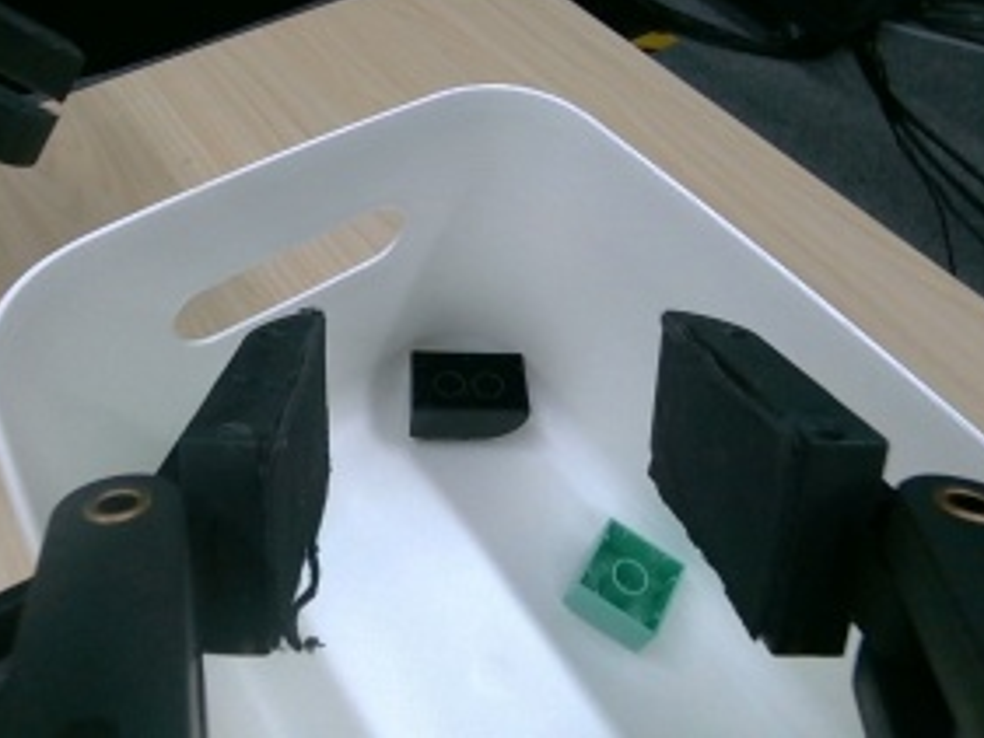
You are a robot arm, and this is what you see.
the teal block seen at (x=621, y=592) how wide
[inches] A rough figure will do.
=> 1 inch
